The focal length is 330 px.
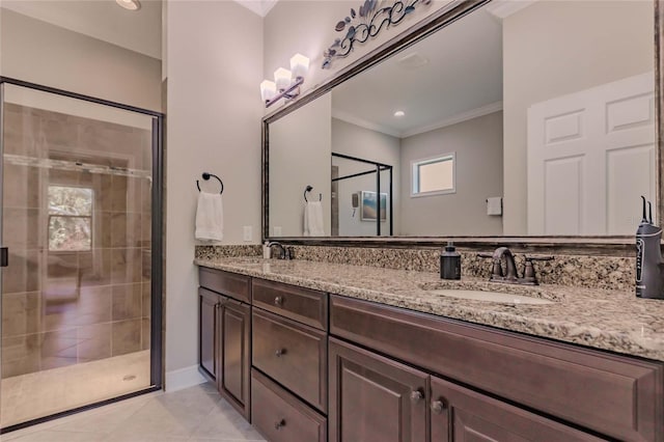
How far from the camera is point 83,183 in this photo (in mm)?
2748

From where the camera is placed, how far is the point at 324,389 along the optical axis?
120cm

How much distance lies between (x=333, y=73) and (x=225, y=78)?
3.01ft

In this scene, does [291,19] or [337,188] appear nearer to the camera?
[337,188]

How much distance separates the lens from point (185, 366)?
7.29 feet

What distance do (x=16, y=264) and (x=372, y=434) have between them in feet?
9.36

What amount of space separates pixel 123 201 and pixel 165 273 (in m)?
1.14

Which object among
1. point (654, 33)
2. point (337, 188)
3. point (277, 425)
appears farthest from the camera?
point (337, 188)

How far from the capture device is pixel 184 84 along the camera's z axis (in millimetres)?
2283

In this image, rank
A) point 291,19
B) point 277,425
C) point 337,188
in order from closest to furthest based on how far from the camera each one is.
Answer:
point 277,425 → point 337,188 → point 291,19

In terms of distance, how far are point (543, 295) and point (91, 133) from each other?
10.8 feet

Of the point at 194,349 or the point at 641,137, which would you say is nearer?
the point at 641,137

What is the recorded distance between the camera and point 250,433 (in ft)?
5.64

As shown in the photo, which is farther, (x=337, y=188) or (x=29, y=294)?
(x=29, y=294)

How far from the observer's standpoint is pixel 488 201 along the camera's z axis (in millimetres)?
1373

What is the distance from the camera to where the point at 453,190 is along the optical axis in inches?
58.6

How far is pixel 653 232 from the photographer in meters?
0.87

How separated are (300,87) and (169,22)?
3.15ft

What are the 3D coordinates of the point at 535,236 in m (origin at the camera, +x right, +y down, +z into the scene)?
(0.75, 0.06, 1.22)

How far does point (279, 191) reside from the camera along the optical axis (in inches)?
99.3

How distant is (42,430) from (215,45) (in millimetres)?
2594

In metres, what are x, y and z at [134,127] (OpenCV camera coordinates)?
(-1.64, -0.78, 2.75)

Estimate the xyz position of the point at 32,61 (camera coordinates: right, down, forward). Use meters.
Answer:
(-2.27, -1.21, 2.51)
